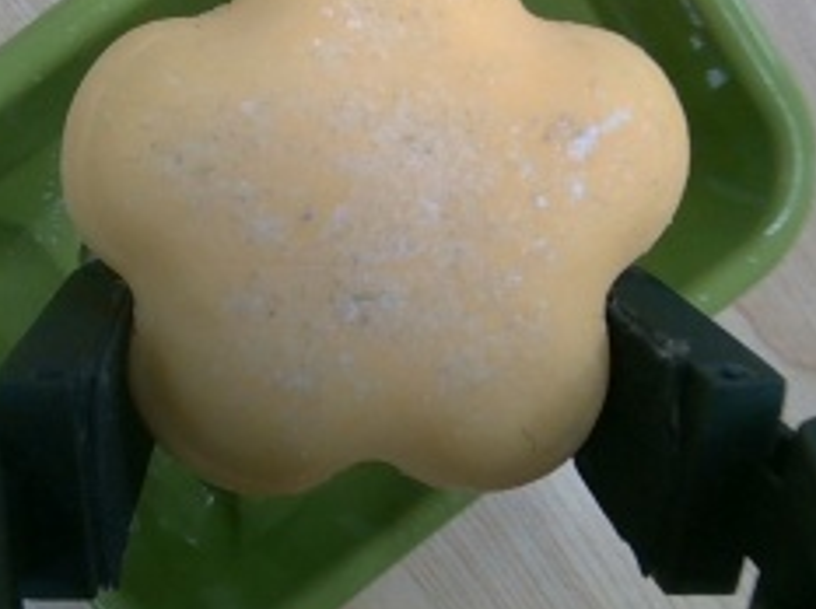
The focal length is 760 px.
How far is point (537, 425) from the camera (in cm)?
7.6
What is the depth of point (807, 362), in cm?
15.7
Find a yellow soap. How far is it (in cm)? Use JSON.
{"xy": [376, 159], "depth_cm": 6.9}
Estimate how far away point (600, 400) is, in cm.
8.0
